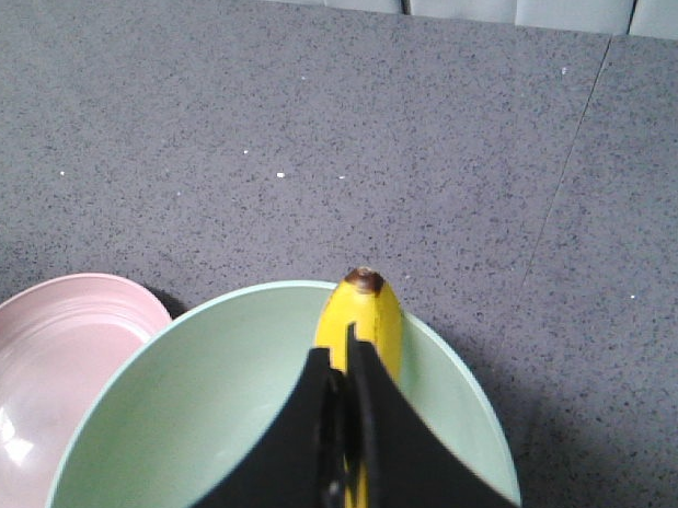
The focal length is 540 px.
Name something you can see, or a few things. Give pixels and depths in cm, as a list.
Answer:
- banana (364, 311): 22.3 cm
- bowl (204, 404): 29.9 cm

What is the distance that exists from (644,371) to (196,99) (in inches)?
17.07

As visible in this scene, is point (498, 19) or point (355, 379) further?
point (498, 19)

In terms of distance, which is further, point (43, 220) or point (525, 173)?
point (43, 220)

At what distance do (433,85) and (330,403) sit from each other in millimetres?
417

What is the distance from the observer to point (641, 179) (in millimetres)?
371

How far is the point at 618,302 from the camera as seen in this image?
1.083ft

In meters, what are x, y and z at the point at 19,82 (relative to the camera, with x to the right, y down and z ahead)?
(-0.360, -0.193, 0.604)

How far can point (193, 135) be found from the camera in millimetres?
494

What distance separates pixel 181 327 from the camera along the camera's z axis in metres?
0.272

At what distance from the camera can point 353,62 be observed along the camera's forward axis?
500 millimetres

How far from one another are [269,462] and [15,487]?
35.6 cm

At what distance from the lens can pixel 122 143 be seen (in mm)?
509

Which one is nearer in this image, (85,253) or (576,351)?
(576,351)

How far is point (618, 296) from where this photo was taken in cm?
33.2

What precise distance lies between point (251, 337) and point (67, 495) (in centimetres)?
10.7

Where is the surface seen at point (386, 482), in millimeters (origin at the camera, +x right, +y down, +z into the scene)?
(6, 28, 68)

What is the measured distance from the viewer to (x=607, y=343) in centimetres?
31.9
